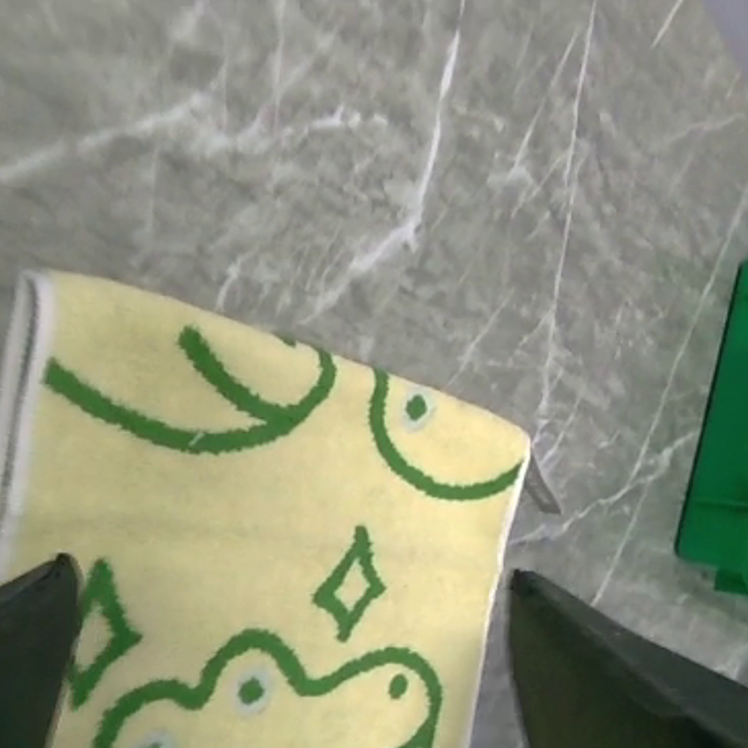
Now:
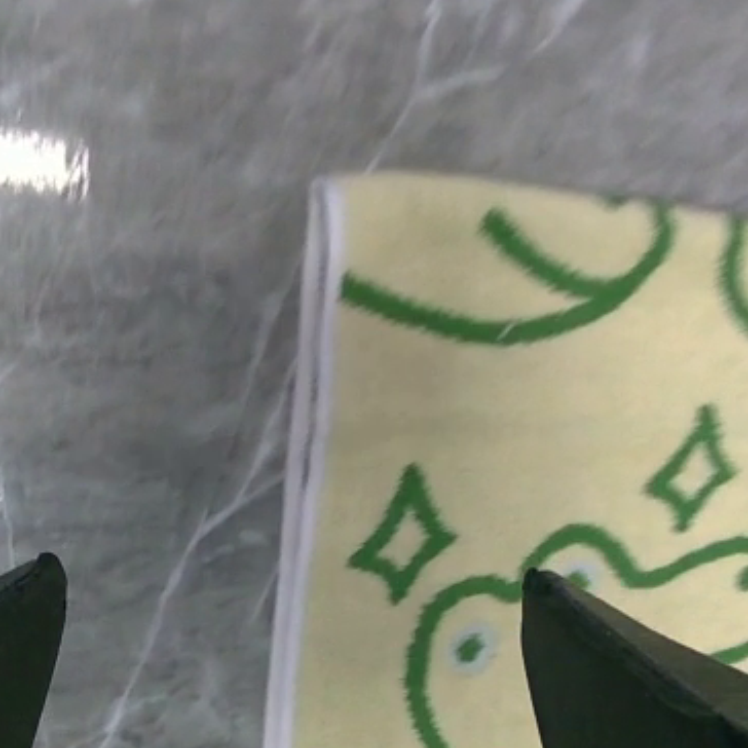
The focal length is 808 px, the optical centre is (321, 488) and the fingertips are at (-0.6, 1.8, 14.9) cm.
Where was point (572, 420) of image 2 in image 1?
[251, 529]
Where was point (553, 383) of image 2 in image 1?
[236, 493]
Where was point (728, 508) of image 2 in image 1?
[380, 620]
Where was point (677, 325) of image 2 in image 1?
[336, 454]
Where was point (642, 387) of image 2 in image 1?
[309, 505]
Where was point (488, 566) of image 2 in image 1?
[171, 669]
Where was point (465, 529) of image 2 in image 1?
[150, 629]
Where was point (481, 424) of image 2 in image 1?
[170, 524]
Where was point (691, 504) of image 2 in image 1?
[351, 615]
